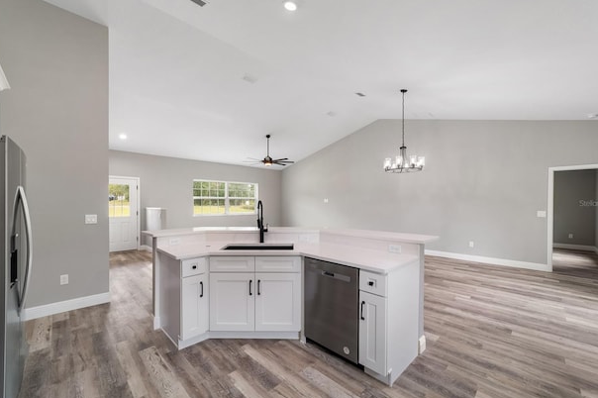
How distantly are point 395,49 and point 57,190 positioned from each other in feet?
14.0

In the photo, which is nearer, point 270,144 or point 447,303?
point 447,303

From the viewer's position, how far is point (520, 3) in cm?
205

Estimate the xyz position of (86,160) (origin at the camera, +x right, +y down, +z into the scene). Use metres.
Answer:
(-2.66, -0.48, 3.34)

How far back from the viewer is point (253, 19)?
110 inches

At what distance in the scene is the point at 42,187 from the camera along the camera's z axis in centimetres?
305

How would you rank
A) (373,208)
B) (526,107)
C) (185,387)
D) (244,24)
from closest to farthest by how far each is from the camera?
(185,387) → (244,24) → (526,107) → (373,208)

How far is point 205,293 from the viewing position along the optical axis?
247 cm

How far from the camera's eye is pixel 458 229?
19.0ft

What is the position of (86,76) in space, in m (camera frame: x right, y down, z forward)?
(-2.63, -1.51, 3.32)

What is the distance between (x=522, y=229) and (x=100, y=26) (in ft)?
24.4

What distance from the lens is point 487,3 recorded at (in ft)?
6.94

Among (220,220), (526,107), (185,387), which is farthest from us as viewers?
(220,220)

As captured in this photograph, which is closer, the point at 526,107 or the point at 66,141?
the point at 66,141

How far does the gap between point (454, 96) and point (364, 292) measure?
12.6 feet

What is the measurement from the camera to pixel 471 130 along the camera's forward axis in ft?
18.5

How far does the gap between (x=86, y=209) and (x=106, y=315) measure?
1323 millimetres

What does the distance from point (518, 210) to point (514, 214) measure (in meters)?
0.10

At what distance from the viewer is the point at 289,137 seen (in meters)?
7.24

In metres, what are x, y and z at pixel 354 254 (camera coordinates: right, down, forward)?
(0.49, 0.49, 2.34)

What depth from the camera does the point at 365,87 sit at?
457cm

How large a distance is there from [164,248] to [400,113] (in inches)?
219
